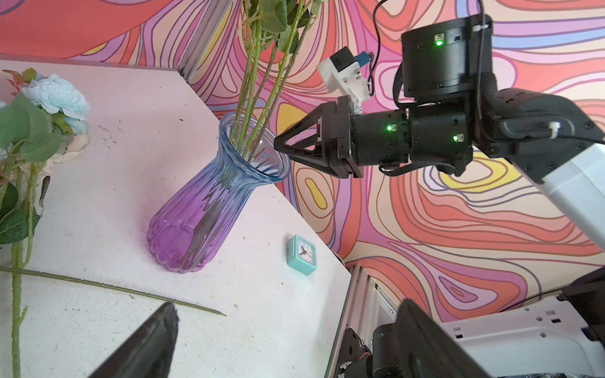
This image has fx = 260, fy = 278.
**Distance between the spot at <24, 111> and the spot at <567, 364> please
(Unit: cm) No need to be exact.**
65 cm

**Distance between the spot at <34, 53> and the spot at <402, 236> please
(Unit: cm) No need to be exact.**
86 cm

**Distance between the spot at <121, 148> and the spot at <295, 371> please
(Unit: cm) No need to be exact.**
45 cm

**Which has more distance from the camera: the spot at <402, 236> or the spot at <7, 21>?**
The spot at <402, 236>

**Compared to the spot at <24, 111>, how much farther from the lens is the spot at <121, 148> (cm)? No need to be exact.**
17 cm

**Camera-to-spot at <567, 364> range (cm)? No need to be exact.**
32 cm

